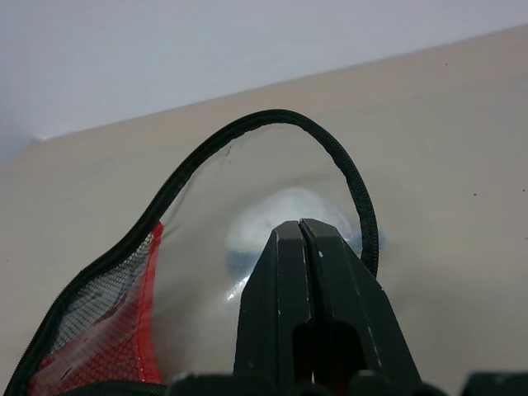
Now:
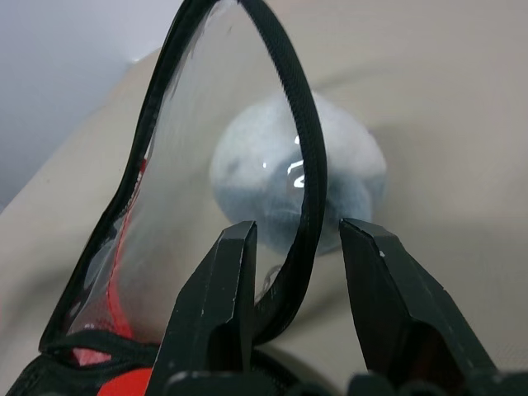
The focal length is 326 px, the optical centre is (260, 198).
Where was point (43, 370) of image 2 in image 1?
out of view
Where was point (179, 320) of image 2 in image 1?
on the gripper
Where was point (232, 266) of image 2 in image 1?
on the gripper
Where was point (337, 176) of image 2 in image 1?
hidden
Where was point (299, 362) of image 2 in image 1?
out of view
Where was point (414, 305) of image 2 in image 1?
on the gripper
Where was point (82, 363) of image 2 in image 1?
out of view
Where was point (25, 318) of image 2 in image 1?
out of view
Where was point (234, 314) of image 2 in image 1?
on the gripper
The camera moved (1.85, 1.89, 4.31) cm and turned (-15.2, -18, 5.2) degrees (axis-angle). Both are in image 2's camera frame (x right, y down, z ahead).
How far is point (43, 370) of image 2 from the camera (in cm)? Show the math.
In image 1: out of view, so can't triangulate
Depth ~ 17.9 cm
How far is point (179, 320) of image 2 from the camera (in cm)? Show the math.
In image 1: it moves with the camera, so can't triangulate
Depth ~ 6.1 cm
